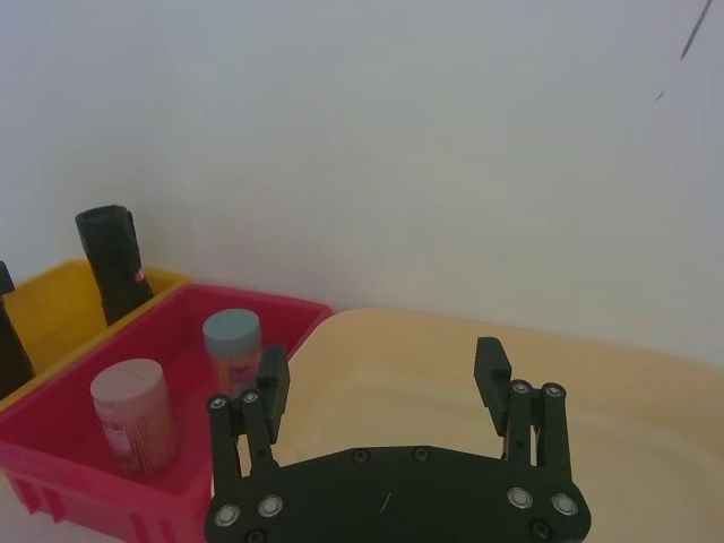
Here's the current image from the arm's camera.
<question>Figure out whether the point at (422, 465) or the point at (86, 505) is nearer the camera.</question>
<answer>the point at (422, 465)</answer>
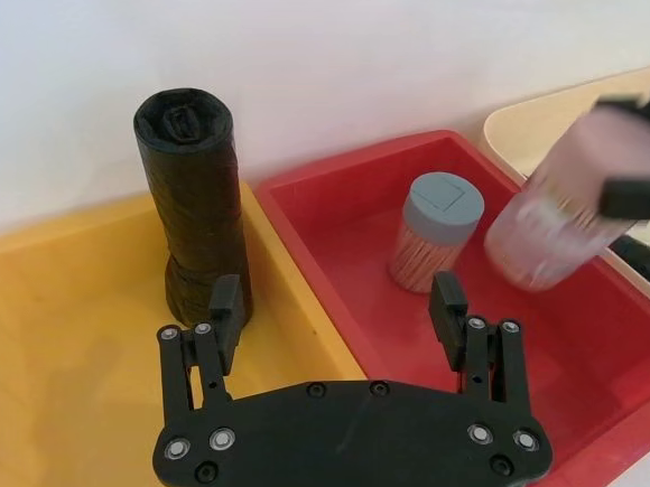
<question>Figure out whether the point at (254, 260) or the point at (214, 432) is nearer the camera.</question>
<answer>the point at (214, 432)</answer>
